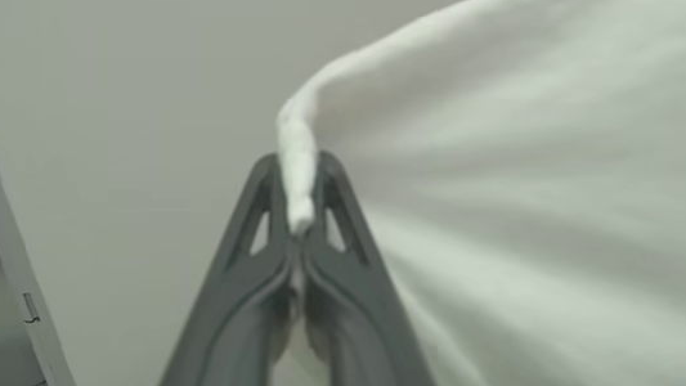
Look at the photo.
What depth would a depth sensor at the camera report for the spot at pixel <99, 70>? 0.517 m
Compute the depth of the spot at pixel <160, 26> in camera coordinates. 0.510 m
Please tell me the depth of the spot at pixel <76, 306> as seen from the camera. 0.597 m
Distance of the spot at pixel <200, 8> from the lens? 0.508 m
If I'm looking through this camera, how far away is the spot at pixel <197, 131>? 0.547 m
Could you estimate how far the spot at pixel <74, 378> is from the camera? 0.626 m
